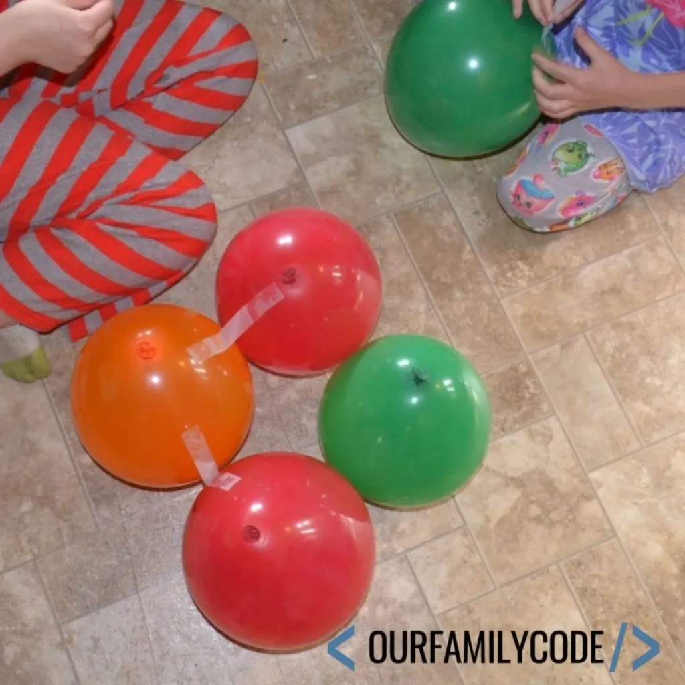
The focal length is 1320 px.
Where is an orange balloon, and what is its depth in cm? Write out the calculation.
Position in the image: (159, 397)
Endpoints: (78, 360), (247, 435)
Span in pixels = √((247 - 78)² + (435 - 360)²) = 185 px
Real span ≈ 21.3 cm
Distance = focal length · real span / span in pixels = 1320 · 21.3 / 185 = 152.0 cm
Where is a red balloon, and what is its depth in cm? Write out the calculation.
Position in the image: (279, 552)
Endpoints: (263, 648), (295, 453)
Span in pixels = √((295 - 263)² + (648 - 453)²) = 198 px
Real span ≈ 22.1 cm
Distance = focal length · real span / span in pixels = 1320 · 22.1 / 198 = 147.3 cm
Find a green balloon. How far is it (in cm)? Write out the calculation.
Position in the image: (405, 421)
Endpoints: (381, 505), (428, 338)
Span in pixels = √((428 - 381)² + (505 - 338)²) = 173 px
Real span ≈ 20.3 cm
Distance = focal length · real span / span in pixels = 1320 · 20.3 / 173 = 154.9 cm
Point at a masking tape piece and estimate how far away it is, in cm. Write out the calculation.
Position in the image: (237, 324)
Endpoints: (193, 361), (280, 289)
Span in pixels = √((280 - 193)² + (361 - 289)²) = 113 px
Real span ≈ 13.3 cm
Distance = focal length · real span / span in pixels = 1320 · 13.3 / 113 = 155.4 cm
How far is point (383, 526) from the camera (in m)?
1.736
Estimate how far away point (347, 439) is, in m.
1.560
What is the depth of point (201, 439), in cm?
154.0
